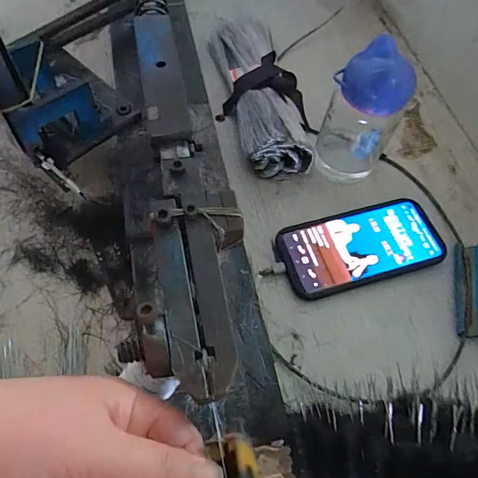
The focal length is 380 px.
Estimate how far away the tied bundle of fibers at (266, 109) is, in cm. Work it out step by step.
Opposite edges: (238, 19), (277, 178)
Real size across the view ≈ 20.2 cm
Apparent size = √((277 - 238)² + (178 - 19)²) = 164 px
Depth = focal length × real size / apparent size = 380 × 20.2 / 164 = 46.8 cm
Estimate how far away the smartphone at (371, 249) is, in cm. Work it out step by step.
Opposite edges: (284, 268), (433, 225)
Real size across the view ≈ 16.0 cm
Apparent size = √((433 - 284)² + (268 - 225)²) = 155 px
Depth = focal length × real size / apparent size = 380 × 16.0 / 155 = 39.2 cm
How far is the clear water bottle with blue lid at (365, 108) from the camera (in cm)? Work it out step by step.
Opposite edges: (394, 40), (324, 175)
Real size across the view ≈ 15.4 cm
Apparent size = √((394 - 324)² + (175 - 40)²) = 152 px
Depth = focal length × real size / apparent size = 380 × 15.4 / 152 = 38.5 cm
